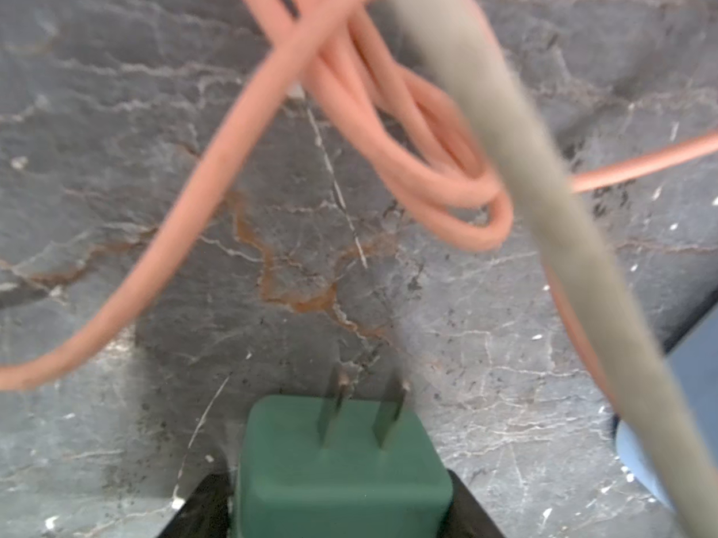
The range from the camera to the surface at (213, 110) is 6 cm.
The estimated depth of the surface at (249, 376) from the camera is 8 cm.
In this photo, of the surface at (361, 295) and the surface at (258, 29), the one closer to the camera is the surface at (258, 29).
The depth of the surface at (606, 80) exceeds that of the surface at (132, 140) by 2 cm.
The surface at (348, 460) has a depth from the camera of 7 cm.
